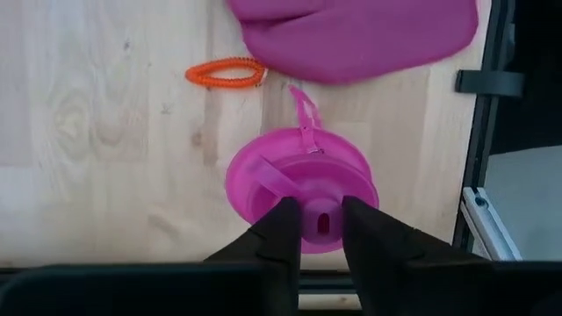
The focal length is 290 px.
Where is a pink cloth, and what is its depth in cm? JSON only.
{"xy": [327, 40], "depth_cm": 19.5}
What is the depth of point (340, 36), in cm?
19.4
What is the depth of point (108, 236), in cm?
22.3
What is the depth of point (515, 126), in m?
0.229
